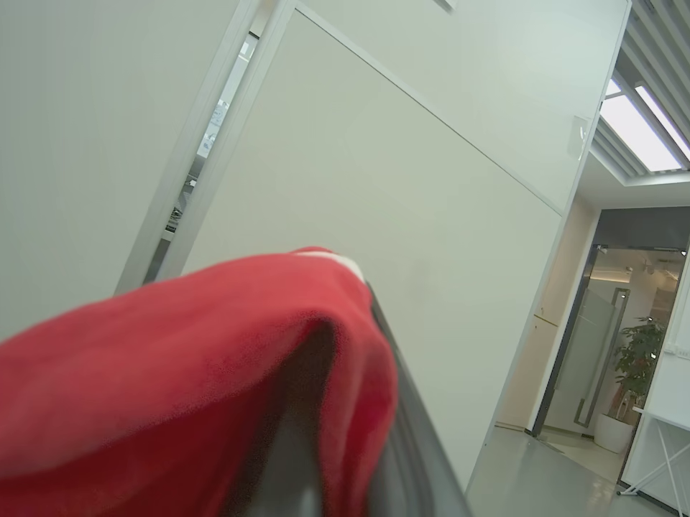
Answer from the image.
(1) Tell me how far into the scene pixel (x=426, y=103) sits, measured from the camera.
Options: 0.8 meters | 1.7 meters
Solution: 0.8 meters
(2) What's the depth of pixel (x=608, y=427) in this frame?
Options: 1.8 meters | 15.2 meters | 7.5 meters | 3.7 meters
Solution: 3.7 meters
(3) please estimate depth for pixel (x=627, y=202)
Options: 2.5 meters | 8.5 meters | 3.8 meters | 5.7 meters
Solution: 3.8 meters
